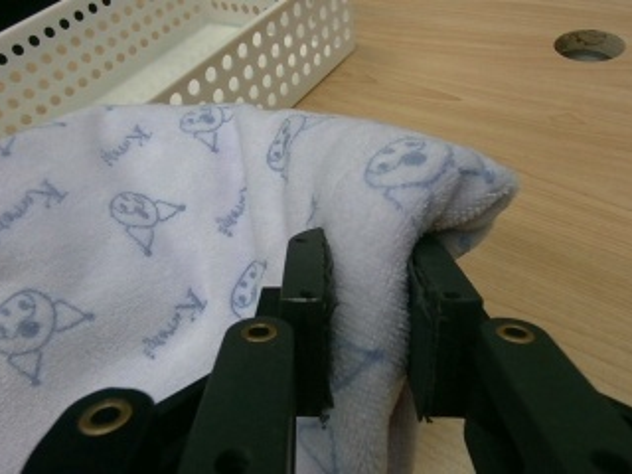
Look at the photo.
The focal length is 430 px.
* **pixel (629, 241) distance to camera:** 8.5 in
* **camera-to-pixel (143, 153) distance:** 6.5 in
* **depth at pixel (228, 48):** 10.2 in
* **lens-to-pixel (119, 60) distance:** 16.2 in
* **pixel (208, 409) depth estimate:** 2.1 in
* **depth order pixel (326, 388) vs pixel (490, 26) - farther:** pixel (490, 26)
* **est. distance pixel (119, 60) to pixel (490, 26):** 13.6 in
